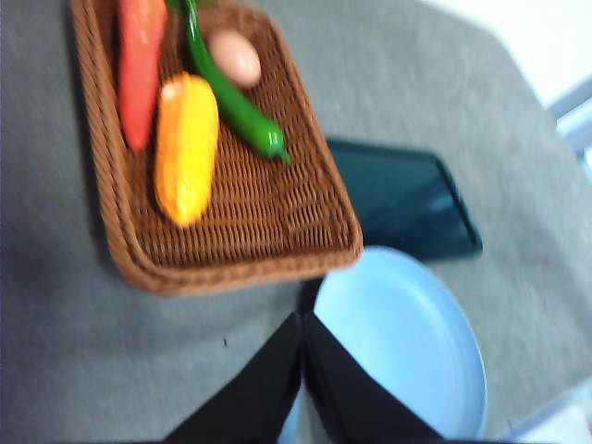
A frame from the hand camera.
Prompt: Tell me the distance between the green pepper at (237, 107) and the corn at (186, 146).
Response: Approximately 98 mm

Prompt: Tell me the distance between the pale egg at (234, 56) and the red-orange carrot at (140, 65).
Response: Approximately 101 mm

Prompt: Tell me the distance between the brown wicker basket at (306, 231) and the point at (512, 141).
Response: Approximately 592 mm

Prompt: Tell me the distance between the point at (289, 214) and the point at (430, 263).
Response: Approximately 200 mm

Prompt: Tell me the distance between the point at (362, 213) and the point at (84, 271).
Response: Approximately 280 mm

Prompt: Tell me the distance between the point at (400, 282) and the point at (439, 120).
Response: Approximately 344 mm

